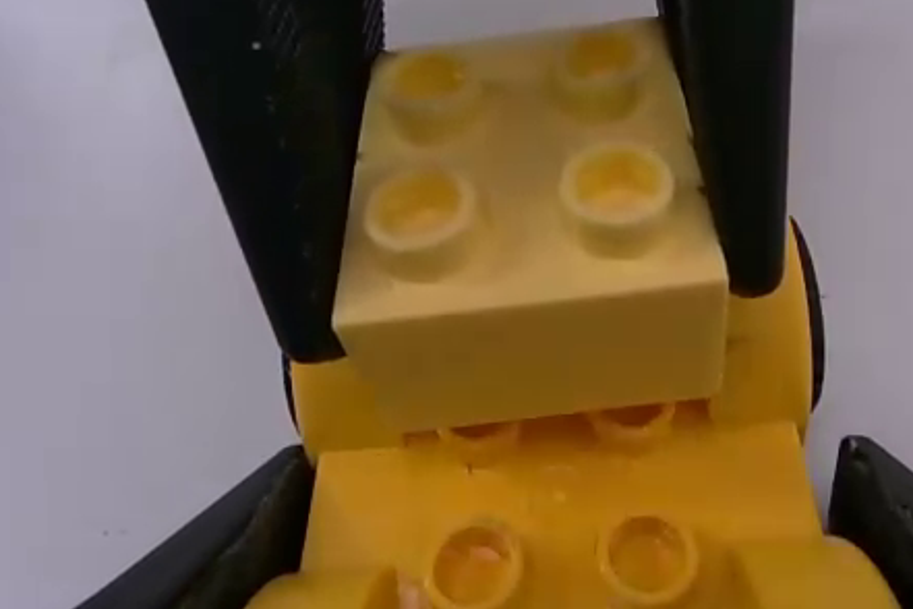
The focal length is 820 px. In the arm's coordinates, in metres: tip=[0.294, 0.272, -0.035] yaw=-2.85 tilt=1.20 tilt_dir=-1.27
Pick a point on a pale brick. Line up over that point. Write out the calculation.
Pale brick: at (537, 214)
Spot straight below the gripper: (582, 489)
Offset right in the image ≈ -0.002 m
Offset up in the image ≈ 0.010 m
Image right, in the arm's axes = (cos(yaw), sin(yaw)) = (cos(-2.85), sin(-2.85)) = (-0.958, -0.287)
Image up, in the arm's axes = (-sin(yaw), cos(yaw)) = (0.287, -0.958)
Move = offset right × image right + offset up × image up = -0.002 × (-0.958, -0.287) + 0.010 × (0.287, -0.958) = (0.005, -0.009) m
New position = tip + move = (0.294, 0.272) + (0.005, -0.009) = (0.299, 0.263) m
Distance to move = √(0.005² + (-0.009)²) = 0.010 m
Lined up to begin with (within 0.02 m)? 0.010 < 0.02, so yes
